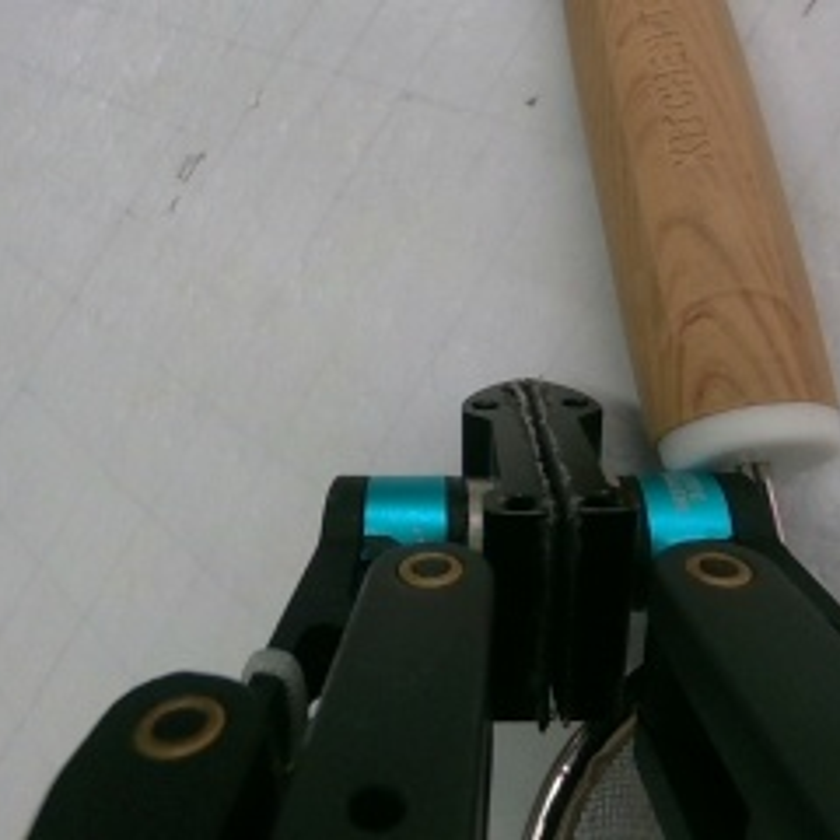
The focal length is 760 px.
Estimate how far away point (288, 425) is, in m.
0.134
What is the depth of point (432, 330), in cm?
12.6
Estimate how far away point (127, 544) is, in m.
0.145
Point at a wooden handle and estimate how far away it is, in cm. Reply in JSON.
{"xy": [694, 211], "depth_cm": 9.1}
